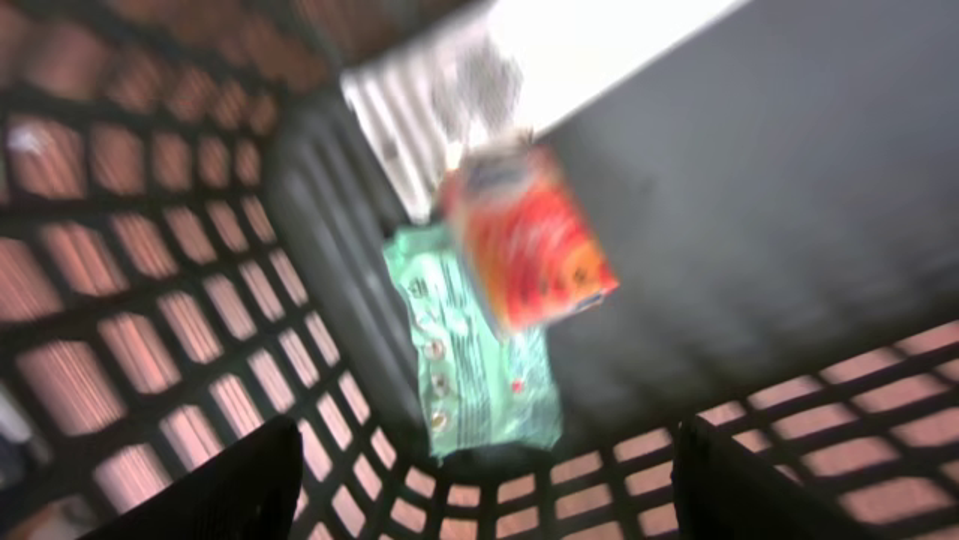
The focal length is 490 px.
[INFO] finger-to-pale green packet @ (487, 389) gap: 15.5 cm
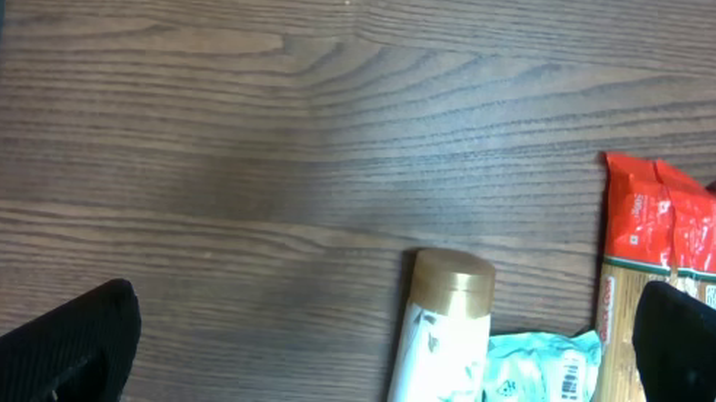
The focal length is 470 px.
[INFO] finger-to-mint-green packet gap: 23.3 cm
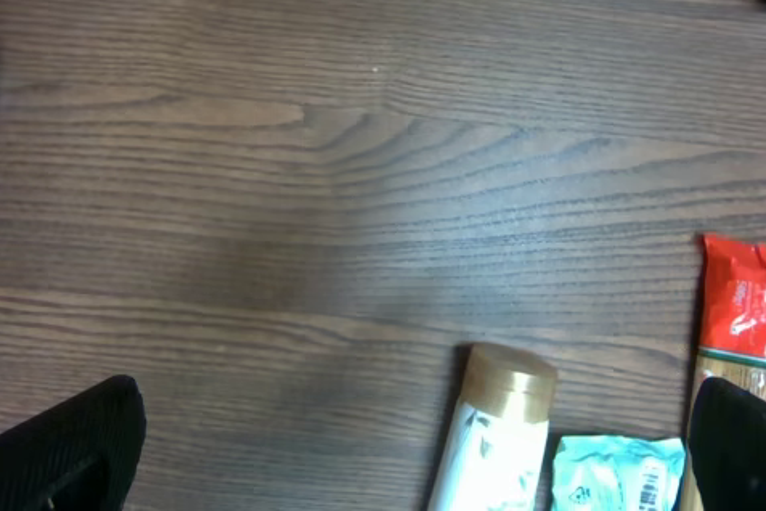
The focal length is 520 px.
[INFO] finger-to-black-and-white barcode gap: 25.7 cm
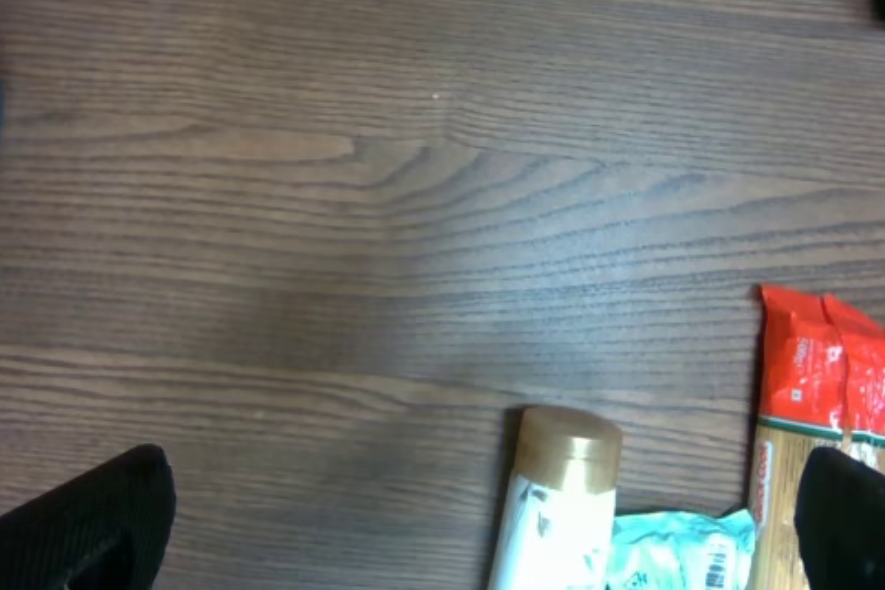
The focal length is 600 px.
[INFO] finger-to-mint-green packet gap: 23.3 cm
